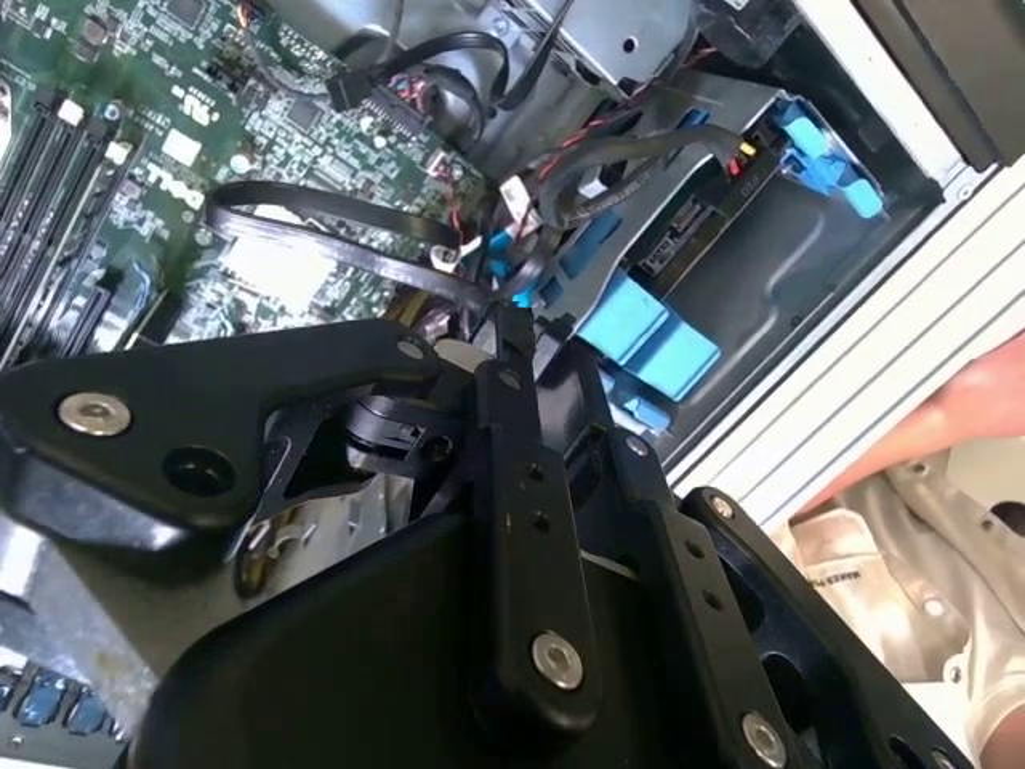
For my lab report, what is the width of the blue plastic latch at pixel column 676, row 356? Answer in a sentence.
From the image, the width of the blue plastic latch at pixel column 676, row 356 is estimated at 2.5cm.
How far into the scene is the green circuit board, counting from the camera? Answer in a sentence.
The camera is separated from the green circuit board by 27.7cm.
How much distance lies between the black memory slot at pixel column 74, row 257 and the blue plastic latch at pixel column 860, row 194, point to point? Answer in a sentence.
The distance from the black memory slot at pixel column 74, row 257 to the blue plastic latch at pixel column 860, row 194 is 33.2cm.
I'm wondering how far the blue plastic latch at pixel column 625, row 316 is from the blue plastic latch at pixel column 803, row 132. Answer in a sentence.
Between the blue plastic latch at pixel column 803, row 132 and the blue plastic latch at pixel column 625, row 316, the distance is 7.8cm.
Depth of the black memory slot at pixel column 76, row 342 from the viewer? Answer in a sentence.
The estimated depth of the black memory slot at pixel column 76, row 342 from the camera is 31.6cm.
